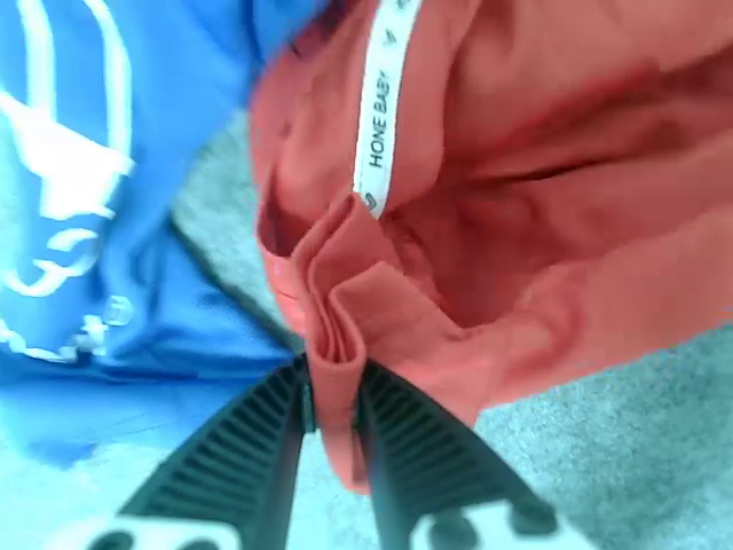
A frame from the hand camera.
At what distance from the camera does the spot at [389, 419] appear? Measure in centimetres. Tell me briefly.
Relative to the camera, the spot at [389, 419] sits at a depth of 10.5 cm.
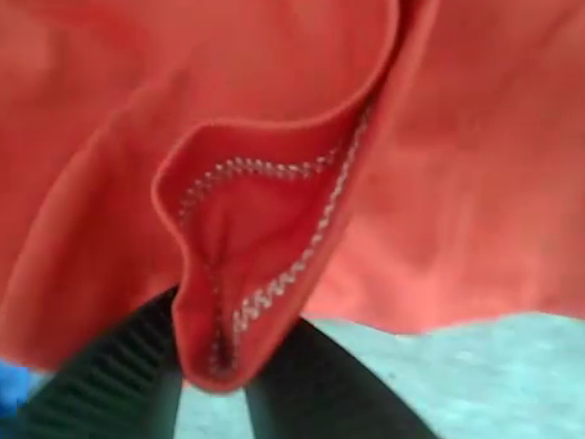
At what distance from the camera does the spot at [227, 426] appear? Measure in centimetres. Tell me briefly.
Relative to the camera, the spot at [227, 426] sits at a depth of 22.3 cm.
